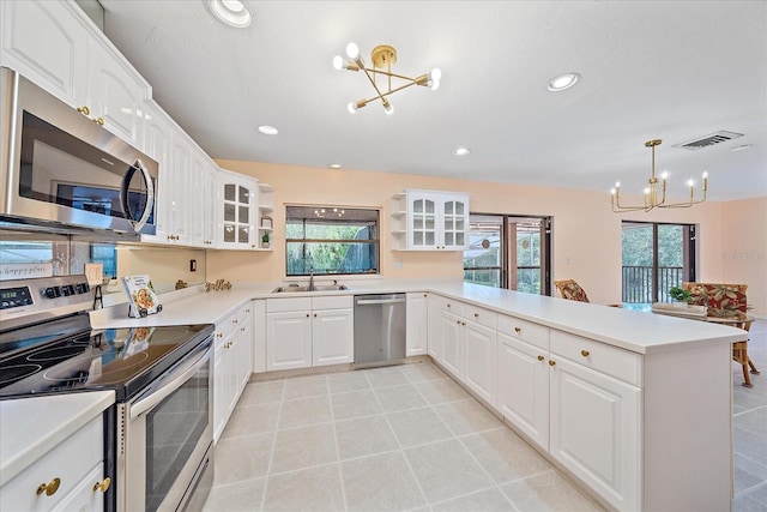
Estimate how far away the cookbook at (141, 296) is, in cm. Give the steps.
Opposite edges: (136, 275), (145, 317)
Physical size: about 27.2 cm
Apparent size = sqrt((145 - 136)^2 + (317 - 275)^2) = 43 px
Focal length: about 290 px
Depth = focal length * physical size / apparent size = 290 * 27.2 / 43 = 183.4 cm
